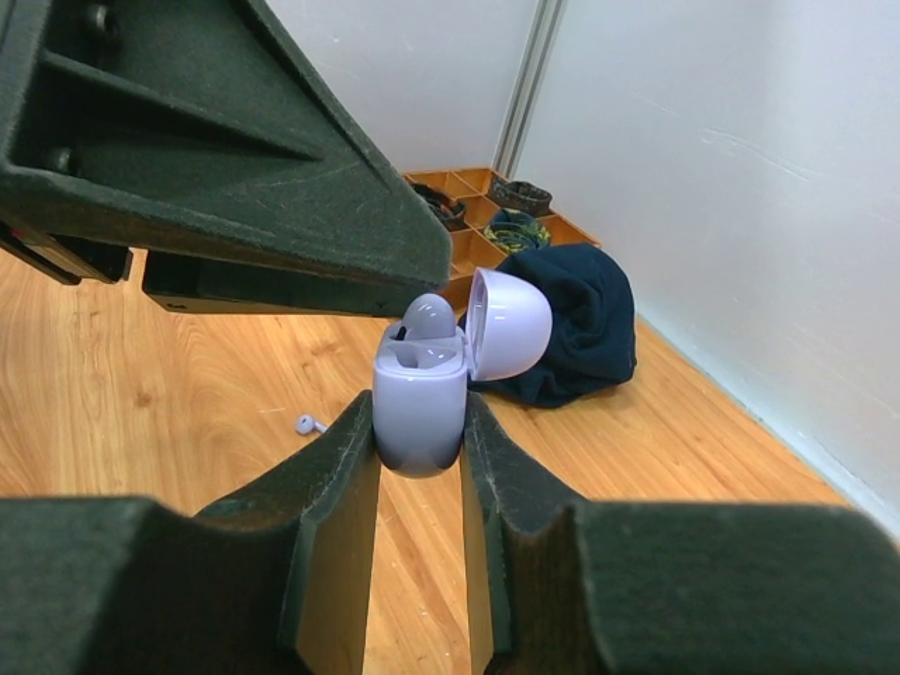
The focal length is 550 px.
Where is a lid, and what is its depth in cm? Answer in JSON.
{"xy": [511, 317], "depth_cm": 11.4}
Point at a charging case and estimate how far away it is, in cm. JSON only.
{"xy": [419, 386], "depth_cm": 10.9}
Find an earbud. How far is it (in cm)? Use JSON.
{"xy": [429, 319], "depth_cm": 13.4}
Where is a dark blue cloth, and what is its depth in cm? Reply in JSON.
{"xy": [588, 357], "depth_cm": 53.1}
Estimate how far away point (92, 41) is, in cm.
10.0
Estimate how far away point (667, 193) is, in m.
0.707
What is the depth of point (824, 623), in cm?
3.0
